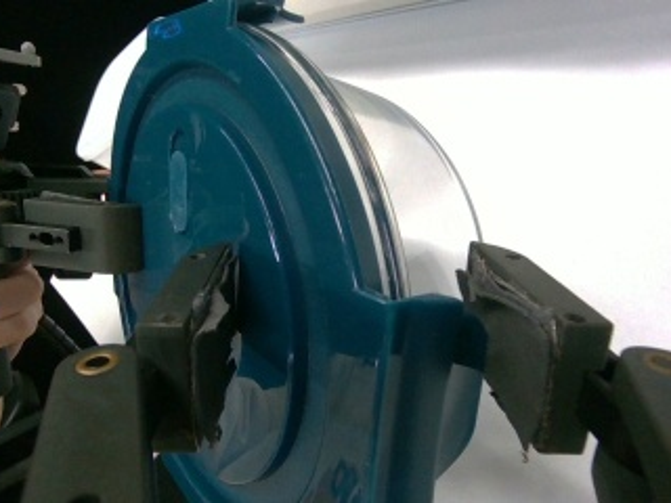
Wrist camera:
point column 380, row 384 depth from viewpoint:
3 in
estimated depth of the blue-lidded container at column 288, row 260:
3 in
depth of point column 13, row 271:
8 in
